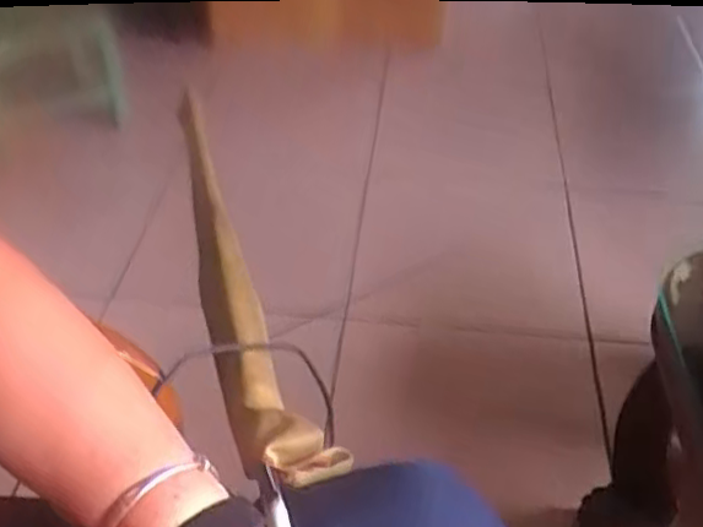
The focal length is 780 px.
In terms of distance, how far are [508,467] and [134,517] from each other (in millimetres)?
1160

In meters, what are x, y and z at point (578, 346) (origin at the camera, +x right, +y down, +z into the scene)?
(0.356, 0.130, 1.224)

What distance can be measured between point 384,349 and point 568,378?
368 millimetres

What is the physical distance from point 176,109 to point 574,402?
83.5 cm

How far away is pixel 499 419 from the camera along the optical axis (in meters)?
1.389

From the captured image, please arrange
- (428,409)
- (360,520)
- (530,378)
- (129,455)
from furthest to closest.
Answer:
(428,409)
(530,378)
(360,520)
(129,455)

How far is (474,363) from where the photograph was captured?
136.1cm

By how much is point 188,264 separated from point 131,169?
9.50 inches

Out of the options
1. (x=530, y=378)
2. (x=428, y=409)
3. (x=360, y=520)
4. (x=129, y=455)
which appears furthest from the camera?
(x=428, y=409)

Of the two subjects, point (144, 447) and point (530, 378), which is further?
point (530, 378)

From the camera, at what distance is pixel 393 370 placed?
1489mm

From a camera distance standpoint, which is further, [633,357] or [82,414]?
[633,357]

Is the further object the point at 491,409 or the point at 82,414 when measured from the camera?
the point at 491,409

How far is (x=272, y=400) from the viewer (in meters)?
0.584

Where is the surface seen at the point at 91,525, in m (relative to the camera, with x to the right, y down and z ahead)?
(-0.124, 0.125, 0.374)

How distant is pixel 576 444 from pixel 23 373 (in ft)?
3.591

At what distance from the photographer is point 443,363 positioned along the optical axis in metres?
1.405

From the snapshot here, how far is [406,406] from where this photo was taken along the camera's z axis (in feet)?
4.897

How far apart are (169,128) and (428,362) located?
0.623 metres

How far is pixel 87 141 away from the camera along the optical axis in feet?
5.040

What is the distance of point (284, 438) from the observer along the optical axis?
0.530 metres

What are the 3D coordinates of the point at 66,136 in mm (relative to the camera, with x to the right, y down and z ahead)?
(-564, -251, 1546)

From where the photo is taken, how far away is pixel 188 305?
4.366ft
